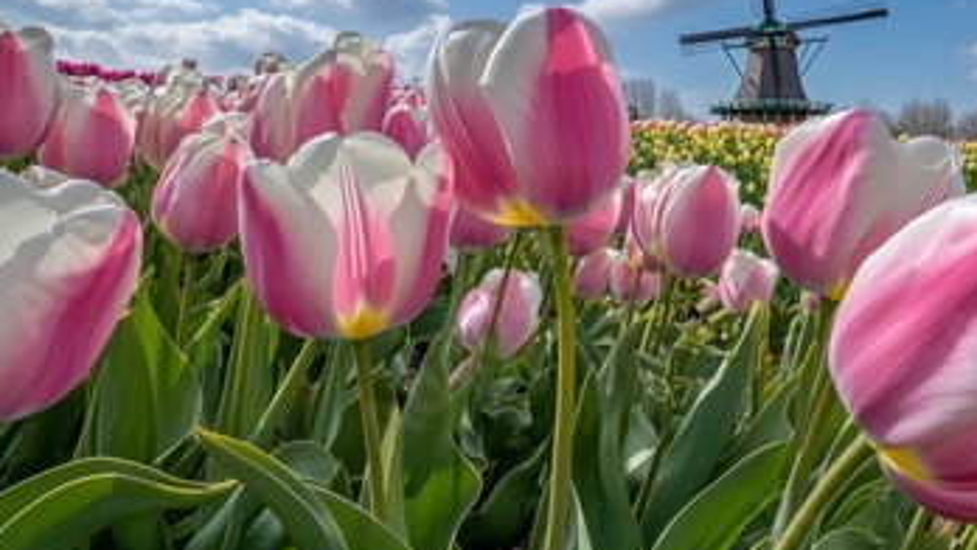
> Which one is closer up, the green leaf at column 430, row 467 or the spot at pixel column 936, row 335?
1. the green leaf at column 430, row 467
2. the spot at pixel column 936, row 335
2. the spot at pixel column 936, row 335
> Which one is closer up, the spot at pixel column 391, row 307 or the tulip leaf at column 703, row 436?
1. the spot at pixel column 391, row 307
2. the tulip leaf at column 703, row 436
1. the spot at pixel column 391, row 307
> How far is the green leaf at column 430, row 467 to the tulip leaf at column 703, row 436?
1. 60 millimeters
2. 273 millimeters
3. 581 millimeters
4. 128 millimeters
4. 128 millimeters
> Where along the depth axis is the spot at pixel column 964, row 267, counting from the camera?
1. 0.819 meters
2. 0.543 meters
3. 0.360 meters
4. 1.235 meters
3. 0.360 meters
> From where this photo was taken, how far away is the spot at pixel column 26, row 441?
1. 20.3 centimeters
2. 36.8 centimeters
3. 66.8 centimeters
3. 66.8 centimeters
